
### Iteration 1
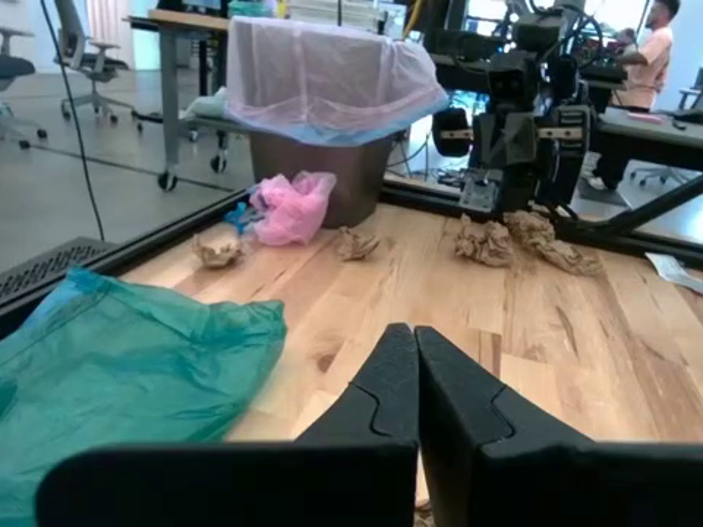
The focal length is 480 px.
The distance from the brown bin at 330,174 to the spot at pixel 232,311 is 26.7 cm.
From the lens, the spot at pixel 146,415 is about 29.1 cm away.
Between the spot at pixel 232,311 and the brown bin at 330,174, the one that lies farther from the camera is the brown bin at 330,174.
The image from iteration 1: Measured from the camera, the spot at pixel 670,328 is 48.2 cm away.

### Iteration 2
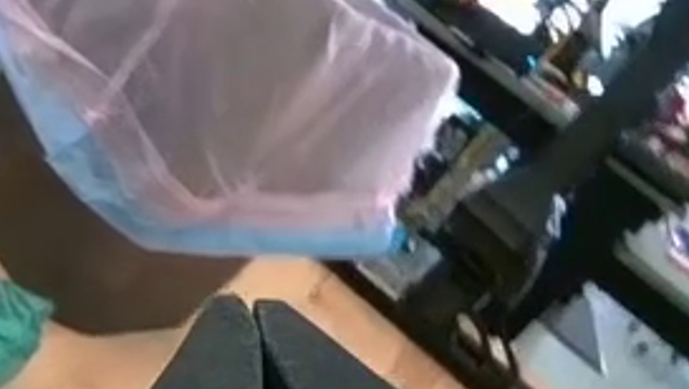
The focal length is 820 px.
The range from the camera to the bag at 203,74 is 37.6 cm.

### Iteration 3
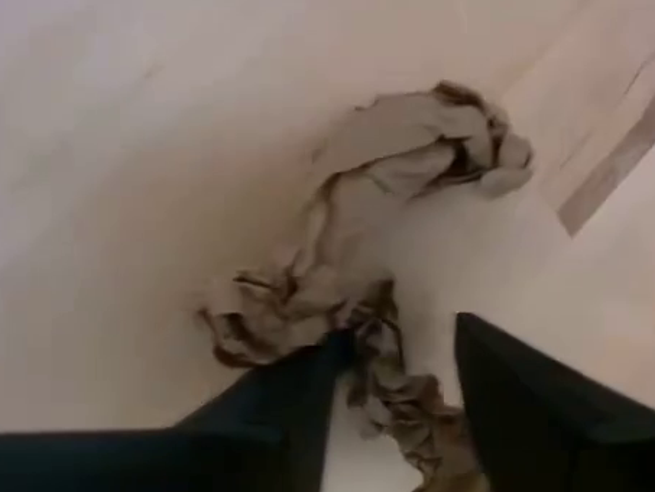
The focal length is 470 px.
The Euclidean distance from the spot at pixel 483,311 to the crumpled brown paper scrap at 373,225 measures 3.6 cm.
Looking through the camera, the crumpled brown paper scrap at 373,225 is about 9.4 cm away.

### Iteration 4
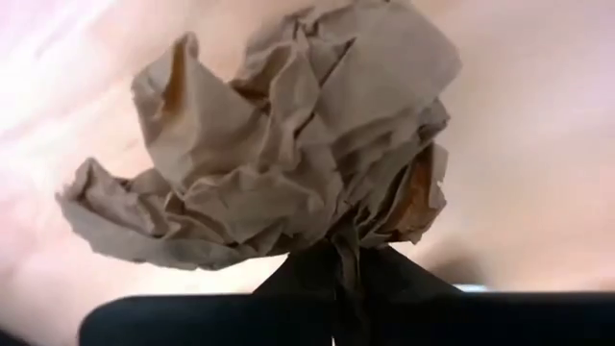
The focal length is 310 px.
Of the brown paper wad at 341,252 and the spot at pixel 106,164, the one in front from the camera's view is the brown paper wad at 341,252.
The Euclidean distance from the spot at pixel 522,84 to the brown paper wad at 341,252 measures 7.4 cm.
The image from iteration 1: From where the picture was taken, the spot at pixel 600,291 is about 55.4 cm away.
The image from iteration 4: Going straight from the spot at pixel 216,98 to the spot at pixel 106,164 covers 6.1 cm.
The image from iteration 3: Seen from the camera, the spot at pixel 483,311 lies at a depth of 10.7 cm.
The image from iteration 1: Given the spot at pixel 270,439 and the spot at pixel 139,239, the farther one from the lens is the spot at pixel 139,239.
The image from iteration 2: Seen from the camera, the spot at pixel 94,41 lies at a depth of 39.0 cm.
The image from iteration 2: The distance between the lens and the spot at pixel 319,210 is 45.3 cm.
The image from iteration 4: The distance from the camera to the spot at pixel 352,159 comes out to 7.6 cm.
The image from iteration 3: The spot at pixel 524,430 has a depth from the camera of 6.7 cm.
